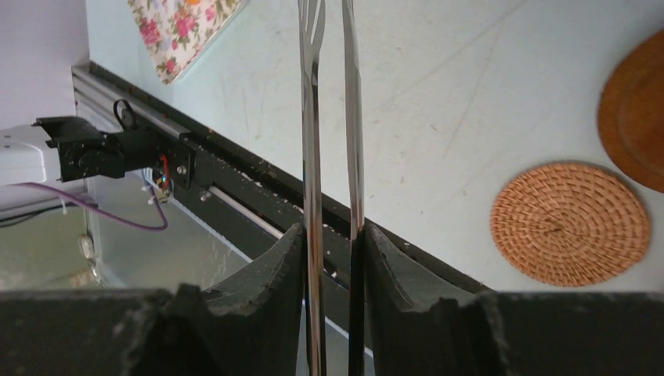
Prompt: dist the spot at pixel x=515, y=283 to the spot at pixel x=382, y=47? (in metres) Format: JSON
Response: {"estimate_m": 0.238}

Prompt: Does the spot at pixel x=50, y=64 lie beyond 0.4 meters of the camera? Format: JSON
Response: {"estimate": true}

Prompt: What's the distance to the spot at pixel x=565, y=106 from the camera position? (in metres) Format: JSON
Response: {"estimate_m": 0.237}

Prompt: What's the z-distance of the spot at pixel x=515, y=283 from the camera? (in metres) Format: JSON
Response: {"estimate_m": 0.288}

